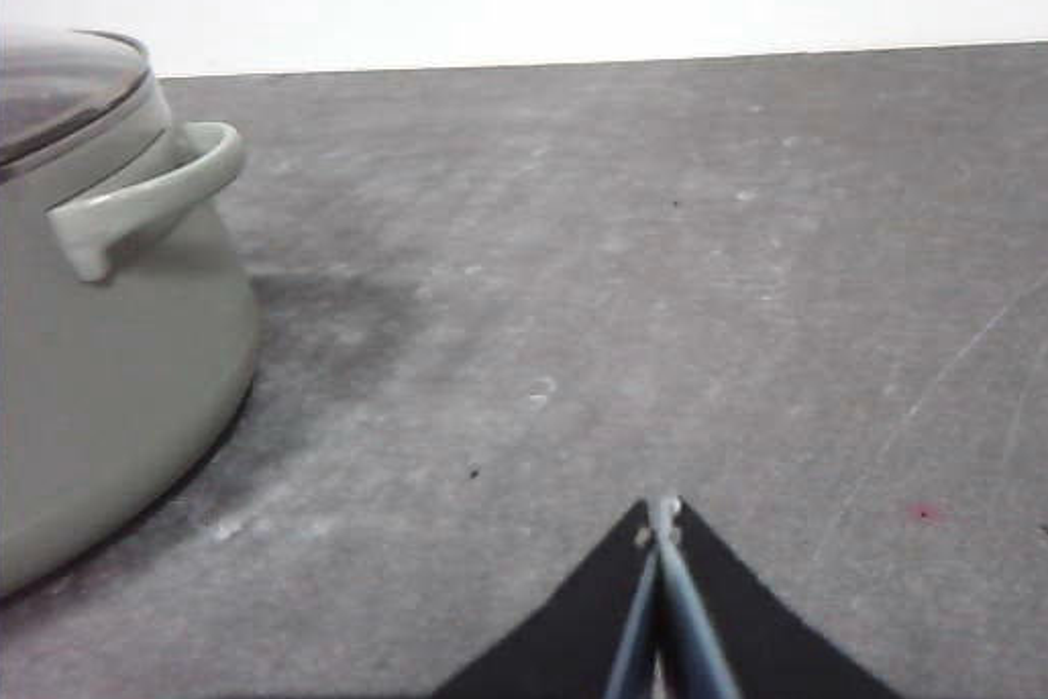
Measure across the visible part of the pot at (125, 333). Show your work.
Physical size ≈ 18.0 cm
Edge pixels: (125, 39), (125, 518)
Size in the image = 518 - 39 = 479 px
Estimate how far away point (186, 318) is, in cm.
31.9
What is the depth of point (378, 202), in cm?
56.8
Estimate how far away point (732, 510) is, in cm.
30.9
